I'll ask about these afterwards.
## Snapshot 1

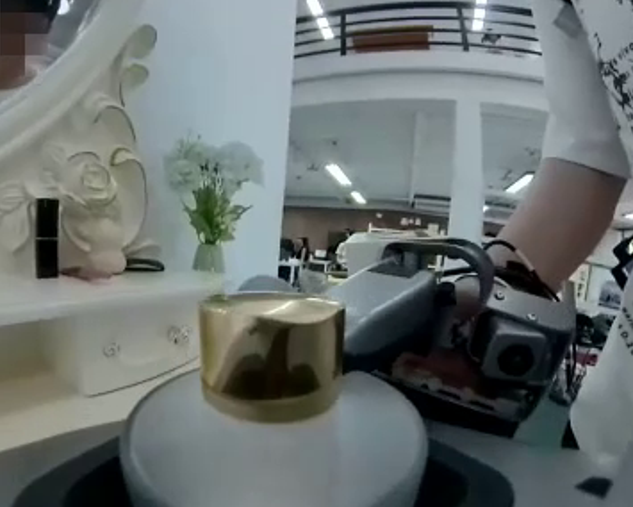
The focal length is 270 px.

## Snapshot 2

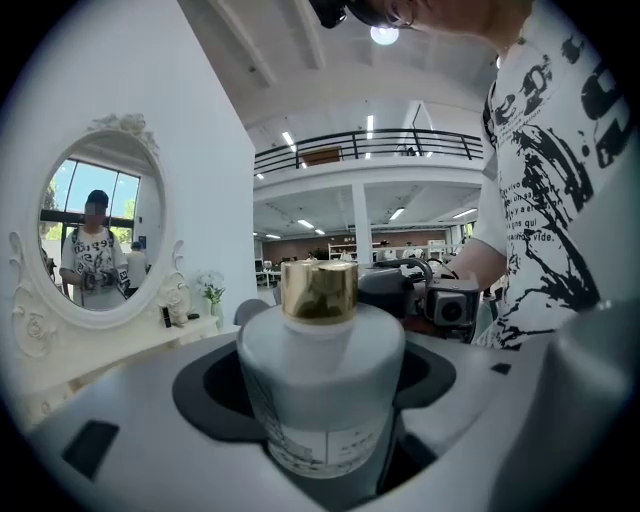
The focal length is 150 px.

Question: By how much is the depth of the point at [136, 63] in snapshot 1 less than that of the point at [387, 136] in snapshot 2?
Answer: 242.1 cm

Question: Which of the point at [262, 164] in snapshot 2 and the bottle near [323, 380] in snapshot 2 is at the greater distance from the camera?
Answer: the point at [262, 164] in snapshot 2

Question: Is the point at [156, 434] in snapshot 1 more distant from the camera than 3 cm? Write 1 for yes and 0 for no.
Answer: 1

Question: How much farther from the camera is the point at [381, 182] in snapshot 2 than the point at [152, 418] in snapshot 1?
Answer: 246.7 cm

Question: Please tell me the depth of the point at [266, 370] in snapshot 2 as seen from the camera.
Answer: 5.5 cm

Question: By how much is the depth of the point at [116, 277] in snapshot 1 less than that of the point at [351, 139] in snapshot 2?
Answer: 251.7 cm

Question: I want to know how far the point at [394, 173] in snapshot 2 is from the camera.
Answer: 247.3 cm

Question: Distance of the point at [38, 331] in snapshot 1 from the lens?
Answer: 17.8 cm

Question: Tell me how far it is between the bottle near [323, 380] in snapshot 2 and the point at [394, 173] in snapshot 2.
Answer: 322.1 cm

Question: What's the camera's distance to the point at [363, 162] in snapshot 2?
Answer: 247.3 cm

